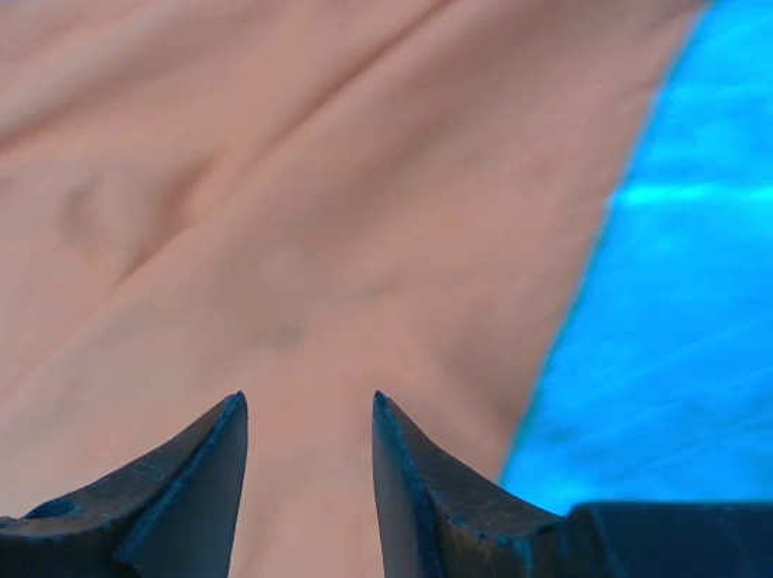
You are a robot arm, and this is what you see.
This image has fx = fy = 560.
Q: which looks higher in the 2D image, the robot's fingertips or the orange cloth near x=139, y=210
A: the orange cloth near x=139, y=210
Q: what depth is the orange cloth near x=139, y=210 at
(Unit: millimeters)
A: 236
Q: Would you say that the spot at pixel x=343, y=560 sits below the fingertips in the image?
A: yes
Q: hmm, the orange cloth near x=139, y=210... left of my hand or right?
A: left
